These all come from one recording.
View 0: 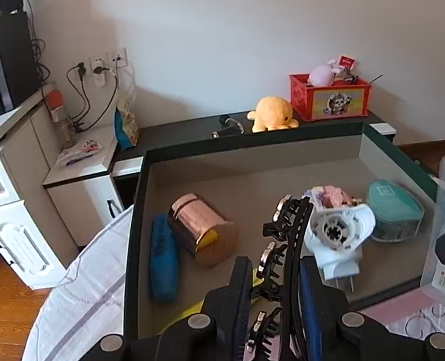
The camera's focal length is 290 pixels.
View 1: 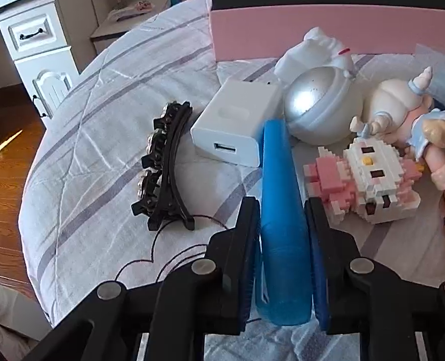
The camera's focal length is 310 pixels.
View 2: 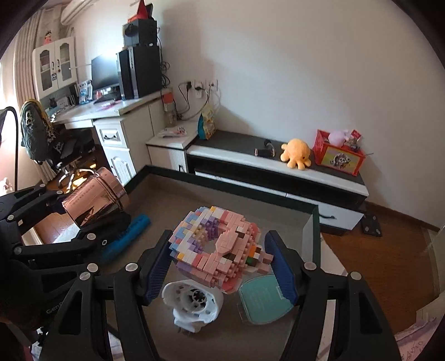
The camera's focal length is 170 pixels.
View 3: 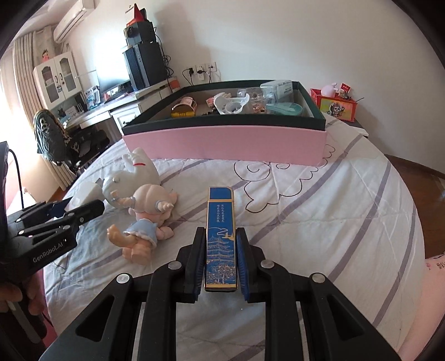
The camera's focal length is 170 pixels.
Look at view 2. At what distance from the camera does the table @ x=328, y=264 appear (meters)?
~0.198 metres
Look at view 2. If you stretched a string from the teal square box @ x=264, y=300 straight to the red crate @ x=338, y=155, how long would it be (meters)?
~1.029 metres
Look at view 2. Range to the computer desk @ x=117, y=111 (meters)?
~0.747 metres
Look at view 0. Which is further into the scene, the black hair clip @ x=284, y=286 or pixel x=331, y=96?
pixel x=331, y=96
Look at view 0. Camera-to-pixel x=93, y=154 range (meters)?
~1.059 metres
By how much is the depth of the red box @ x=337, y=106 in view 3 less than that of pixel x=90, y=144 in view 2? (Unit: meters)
0.427 metres
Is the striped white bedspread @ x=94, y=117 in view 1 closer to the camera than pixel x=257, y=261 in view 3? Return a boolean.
false
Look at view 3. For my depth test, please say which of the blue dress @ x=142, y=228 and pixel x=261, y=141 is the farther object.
pixel x=261, y=141
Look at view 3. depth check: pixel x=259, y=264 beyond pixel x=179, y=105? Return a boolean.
false
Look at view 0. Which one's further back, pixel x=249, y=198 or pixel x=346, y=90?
pixel x=346, y=90
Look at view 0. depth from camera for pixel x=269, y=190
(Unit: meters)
~0.325 metres
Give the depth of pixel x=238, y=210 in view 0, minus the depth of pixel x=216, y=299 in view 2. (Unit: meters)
0.178 metres
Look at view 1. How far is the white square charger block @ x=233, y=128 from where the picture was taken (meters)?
~0.160 metres
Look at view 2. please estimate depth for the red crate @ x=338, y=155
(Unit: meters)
~0.848 metres
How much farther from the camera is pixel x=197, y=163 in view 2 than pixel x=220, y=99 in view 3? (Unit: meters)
0.830 metres
